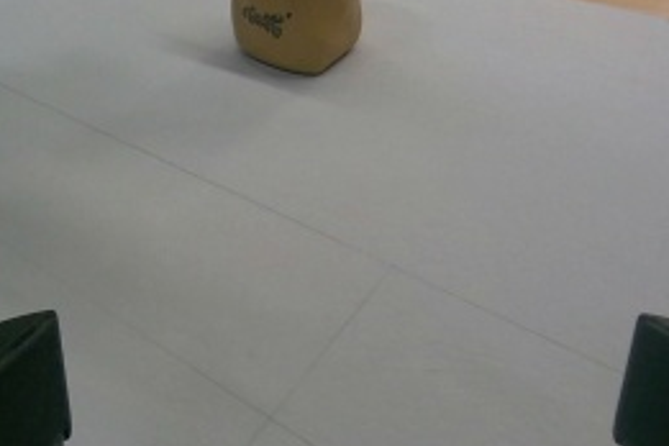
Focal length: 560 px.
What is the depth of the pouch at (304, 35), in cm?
35.9
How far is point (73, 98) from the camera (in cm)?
35.9
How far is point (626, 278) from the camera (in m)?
0.246
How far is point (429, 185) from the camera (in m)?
0.288
